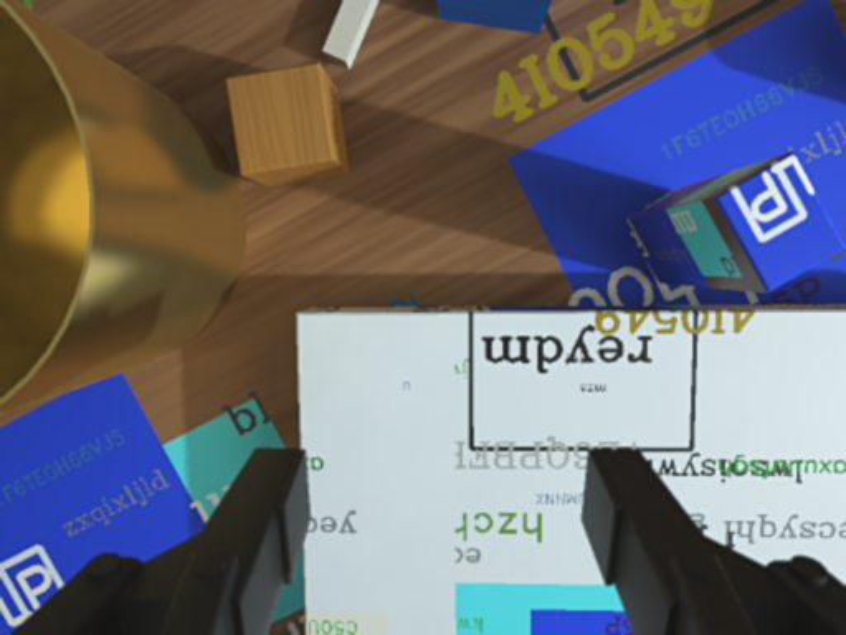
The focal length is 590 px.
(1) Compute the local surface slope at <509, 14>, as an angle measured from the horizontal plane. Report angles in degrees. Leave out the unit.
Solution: 90
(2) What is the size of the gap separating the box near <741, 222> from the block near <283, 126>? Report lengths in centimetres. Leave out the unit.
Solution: 11
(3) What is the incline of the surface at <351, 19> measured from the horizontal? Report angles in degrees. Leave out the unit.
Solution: 1
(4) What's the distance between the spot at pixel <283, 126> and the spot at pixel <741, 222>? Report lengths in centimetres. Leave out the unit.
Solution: 15
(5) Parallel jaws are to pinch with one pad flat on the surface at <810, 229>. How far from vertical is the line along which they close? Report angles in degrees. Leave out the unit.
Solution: 0
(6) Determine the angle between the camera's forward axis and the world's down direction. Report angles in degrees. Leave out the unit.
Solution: 6
